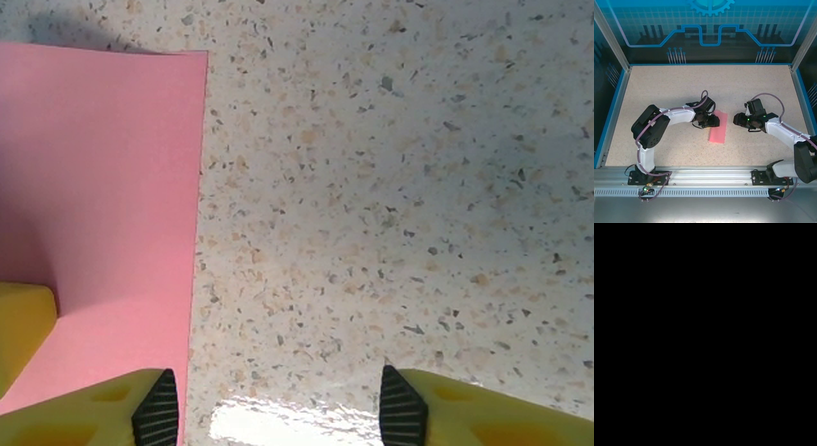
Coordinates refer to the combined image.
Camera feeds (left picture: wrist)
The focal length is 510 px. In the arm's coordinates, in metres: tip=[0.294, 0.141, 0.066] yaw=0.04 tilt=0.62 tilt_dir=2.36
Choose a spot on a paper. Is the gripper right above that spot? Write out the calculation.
Paper: pixel (97, 189)
Where the gripper would land: (367, 321)
Error right in the image ≈ -0.096 m
Error up in the image ≈ 0.040 m
Image right, in the arm's axes = (cos(yaw), sin(yaw)) = (cos(0.04), sin(0.04)) = (0.999, 0.040)
Image up, in the arm's axes = (-sin(yaw), cos(yaw)) = (-0.040, 0.999)
Move = error right × image right + error up × image up = -0.096 × (0.999, 0.040) + 0.040 × (-0.040, 0.999) = (-0.098, 0.036) m
Goal = tip + move = (0.294, 0.141) + (-0.098, 0.036) = (0.196, 0.177) m
Length of the move = √((-0.098)² + 0.036²) = 0.104 m
Lined up (within 0.02 m)? 0.104 ≥ 0.02, so no
